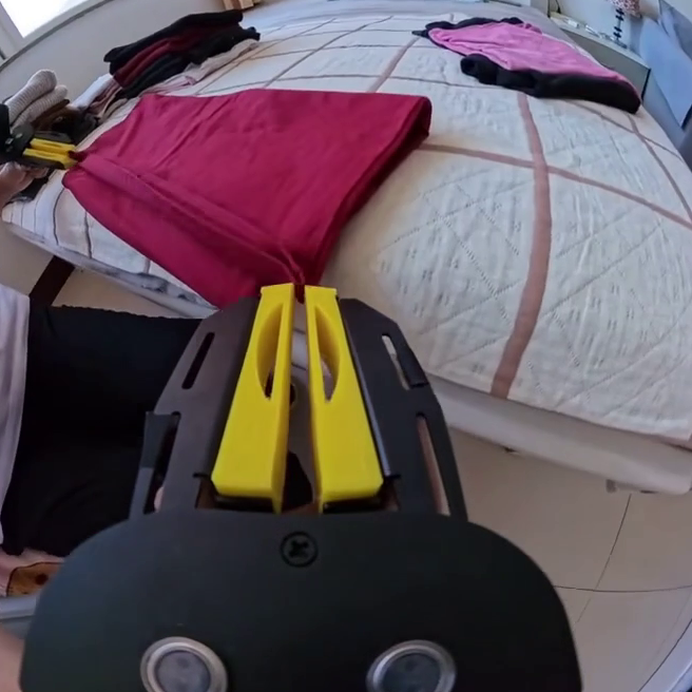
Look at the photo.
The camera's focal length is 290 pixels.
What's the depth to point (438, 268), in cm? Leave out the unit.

18.1

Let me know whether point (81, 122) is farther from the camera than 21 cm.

yes

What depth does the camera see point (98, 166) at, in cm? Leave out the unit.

26.0

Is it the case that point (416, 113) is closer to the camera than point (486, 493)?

yes

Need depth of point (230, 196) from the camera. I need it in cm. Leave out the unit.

21.7

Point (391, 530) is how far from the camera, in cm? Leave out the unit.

5.1

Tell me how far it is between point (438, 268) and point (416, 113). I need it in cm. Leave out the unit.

14.5

